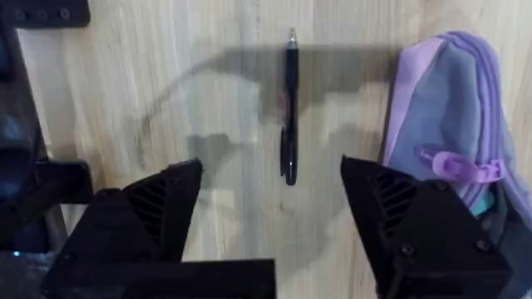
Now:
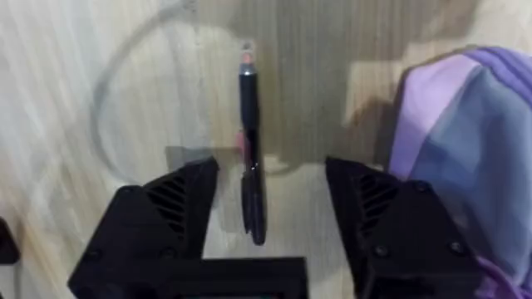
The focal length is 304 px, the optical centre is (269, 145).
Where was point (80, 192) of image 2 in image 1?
[154, 141]
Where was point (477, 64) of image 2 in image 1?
[444, 40]
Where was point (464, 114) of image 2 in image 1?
[437, 69]
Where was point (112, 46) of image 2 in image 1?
[199, 28]
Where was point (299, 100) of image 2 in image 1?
[326, 71]
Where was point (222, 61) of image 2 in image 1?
[274, 41]
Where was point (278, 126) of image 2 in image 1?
[310, 90]
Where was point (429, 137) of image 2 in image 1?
[415, 89]
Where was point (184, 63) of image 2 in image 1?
[247, 42]
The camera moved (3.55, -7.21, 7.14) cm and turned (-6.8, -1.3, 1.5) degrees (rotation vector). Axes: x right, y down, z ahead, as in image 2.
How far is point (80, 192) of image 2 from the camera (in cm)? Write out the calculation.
Same point in image 1: (154, 141)
Lens distortion: small
Corrected for the turn = (154, 141) rotated by (6.8, 1.3, -1.5) degrees = (160, 108)
Shift in y = 108 - 192 = -84 px
Pixels from centre = 108 - 145 = -37 px
Depth = (focal length * move down - pixels from centre * move ahead) / shift = (304 * (-7.21) - (-37) * 7.14) / (-84) = (-2191.84 - (-264.18)) / (-84) = -1927.66 / (-84) = 22.9 cm
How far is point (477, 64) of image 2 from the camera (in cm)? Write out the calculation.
Same point in image 1: (444, 40)
Lens distortion: small
Corrected for the turn = (444, 40) rotated by (6.8, 1.3, -1.5) degrees = (459, -9)
Shift in y = -9 - 64 = -73 px
Pixels from centre = -9 - 145 = -154 px
Depth = (focal length * move down - pixels from centre * move ahead) / shift = (304 * (-7.21) - (-154) * 7.14) / (-73) = (-2191.84 - (-1099.56)) / (-73) = -1092.28 / (-73) = 15.0 cm
